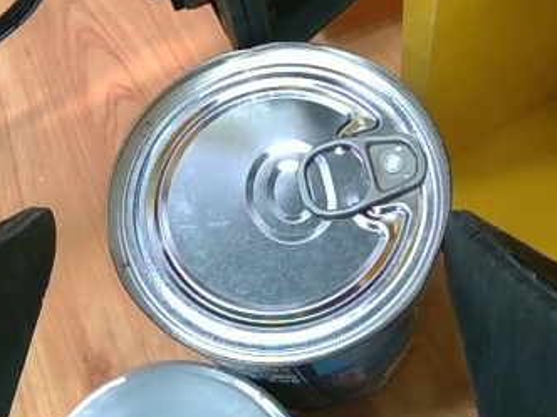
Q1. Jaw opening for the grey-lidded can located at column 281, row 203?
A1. 7.4 cm

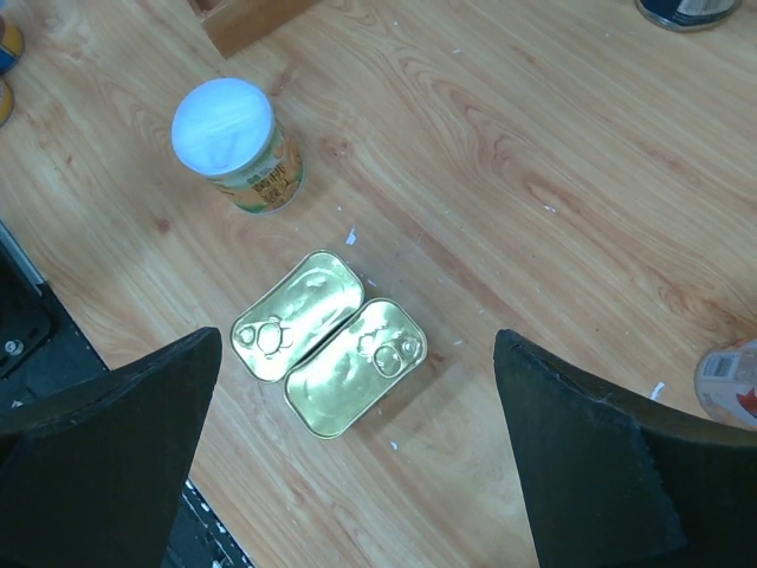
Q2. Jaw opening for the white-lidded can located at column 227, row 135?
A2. 6.8 cm

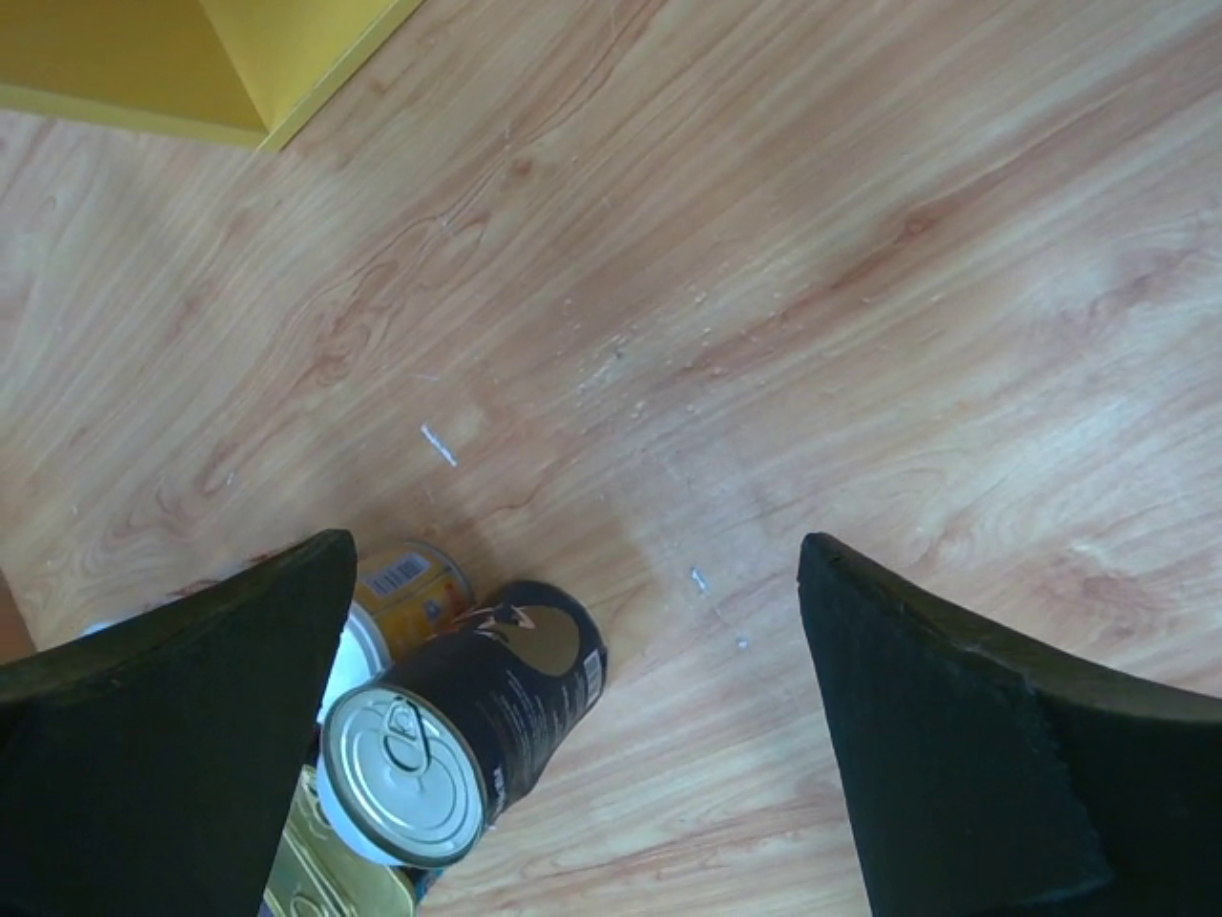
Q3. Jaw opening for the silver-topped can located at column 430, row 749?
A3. 7.0 cm

